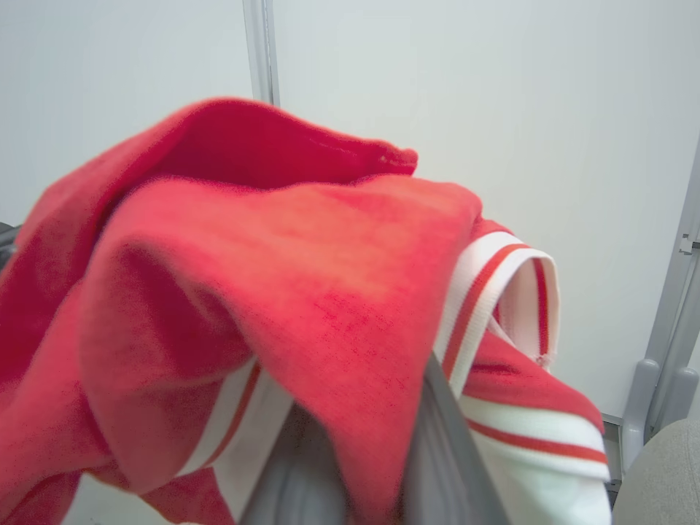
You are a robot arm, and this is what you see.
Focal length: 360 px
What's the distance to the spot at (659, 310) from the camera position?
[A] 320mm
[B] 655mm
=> [B]
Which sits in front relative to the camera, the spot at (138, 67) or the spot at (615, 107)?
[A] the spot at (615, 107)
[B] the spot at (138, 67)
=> [A]
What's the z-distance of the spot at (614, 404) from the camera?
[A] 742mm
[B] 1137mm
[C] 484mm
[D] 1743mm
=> [A]
